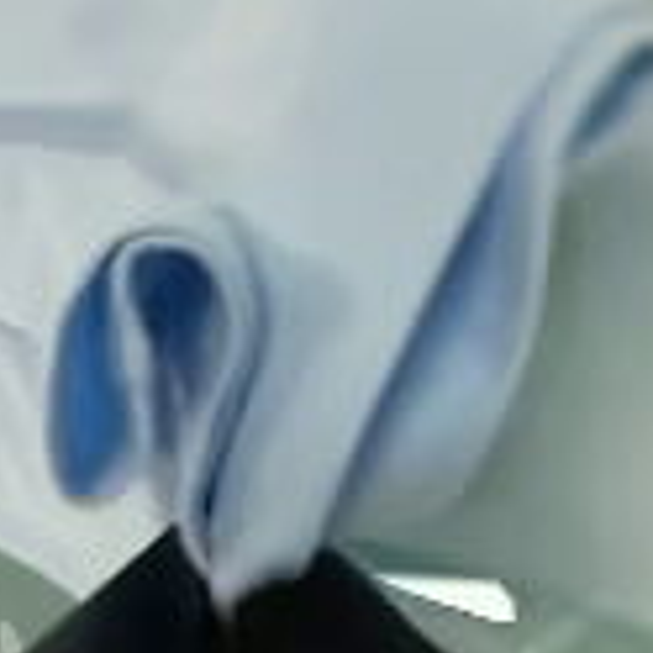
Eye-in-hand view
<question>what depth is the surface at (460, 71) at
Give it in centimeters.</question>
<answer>18.9 centimeters.</answer>
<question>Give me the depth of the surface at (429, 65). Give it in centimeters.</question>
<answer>19.1 centimeters.</answer>
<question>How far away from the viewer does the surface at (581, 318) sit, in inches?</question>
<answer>7.8 inches.</answer>
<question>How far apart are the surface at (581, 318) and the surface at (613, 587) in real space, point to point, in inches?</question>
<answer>2.0 inches.</answer>
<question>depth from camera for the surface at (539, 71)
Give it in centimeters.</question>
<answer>18.2 centimeters.</answer>
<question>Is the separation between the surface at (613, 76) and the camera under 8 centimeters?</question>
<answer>No.</answer>
